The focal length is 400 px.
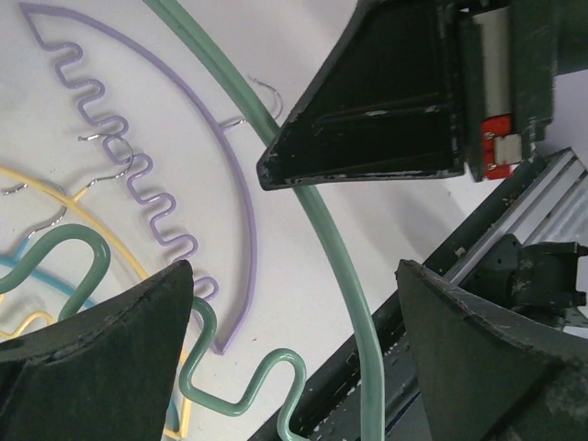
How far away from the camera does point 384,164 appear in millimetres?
148

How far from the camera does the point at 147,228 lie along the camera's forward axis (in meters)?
0.40

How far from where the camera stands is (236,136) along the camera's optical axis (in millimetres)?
450

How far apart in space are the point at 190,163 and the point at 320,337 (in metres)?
0.23

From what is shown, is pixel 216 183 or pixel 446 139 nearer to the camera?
pixel 446 139

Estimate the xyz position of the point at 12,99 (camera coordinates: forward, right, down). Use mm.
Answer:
(387, -276, -118)

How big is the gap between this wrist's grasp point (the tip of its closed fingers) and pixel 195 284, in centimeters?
26.8

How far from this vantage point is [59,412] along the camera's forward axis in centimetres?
6.7

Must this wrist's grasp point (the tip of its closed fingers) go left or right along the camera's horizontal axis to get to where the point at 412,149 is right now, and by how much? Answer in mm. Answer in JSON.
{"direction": "right", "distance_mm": 42}

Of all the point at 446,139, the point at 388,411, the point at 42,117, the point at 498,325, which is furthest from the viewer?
the point at 388,411

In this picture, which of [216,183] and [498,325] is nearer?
[498,325]

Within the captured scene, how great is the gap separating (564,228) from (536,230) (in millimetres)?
57

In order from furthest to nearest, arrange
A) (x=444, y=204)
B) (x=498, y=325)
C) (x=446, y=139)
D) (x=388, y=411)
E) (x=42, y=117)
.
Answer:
(x=444, y=204) > (x=388, y=411) > (x=42, y=117) > (x=446, y=139) > (x=498, y=325)

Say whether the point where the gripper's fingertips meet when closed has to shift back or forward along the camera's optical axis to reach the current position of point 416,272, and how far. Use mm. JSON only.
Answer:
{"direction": "back", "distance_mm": 22}

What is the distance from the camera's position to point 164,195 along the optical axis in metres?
0.41

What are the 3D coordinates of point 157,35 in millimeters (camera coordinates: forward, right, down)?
(449, -155, -211)

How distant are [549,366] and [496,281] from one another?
1.463 ft

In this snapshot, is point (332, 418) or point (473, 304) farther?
point (332, 418)

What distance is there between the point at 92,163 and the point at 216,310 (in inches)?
7.62

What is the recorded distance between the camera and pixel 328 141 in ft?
0.50

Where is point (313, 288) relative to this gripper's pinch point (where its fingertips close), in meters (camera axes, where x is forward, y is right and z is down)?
(0.289, 0.022, 0.058)

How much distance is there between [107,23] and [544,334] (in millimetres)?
500

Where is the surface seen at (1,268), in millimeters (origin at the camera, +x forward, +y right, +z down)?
(351, -260, 43)

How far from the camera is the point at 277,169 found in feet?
0.54

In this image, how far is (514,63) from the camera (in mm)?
106

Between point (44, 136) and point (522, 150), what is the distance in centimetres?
41.9

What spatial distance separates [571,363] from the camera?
5.5 centimetres
